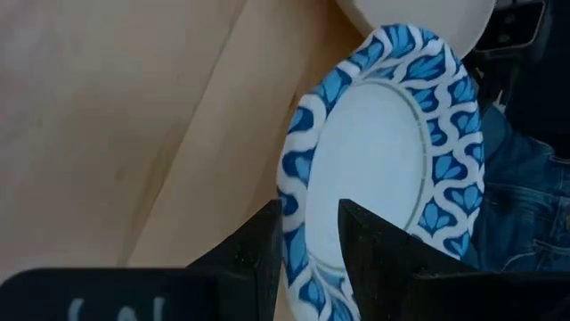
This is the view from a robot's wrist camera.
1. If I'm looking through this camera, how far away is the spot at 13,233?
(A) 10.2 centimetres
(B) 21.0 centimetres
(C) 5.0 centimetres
(A)
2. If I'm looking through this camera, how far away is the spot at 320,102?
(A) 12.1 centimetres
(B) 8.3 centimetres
(A)
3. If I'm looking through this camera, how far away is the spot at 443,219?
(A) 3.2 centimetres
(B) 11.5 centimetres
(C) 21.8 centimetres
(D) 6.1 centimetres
(C)
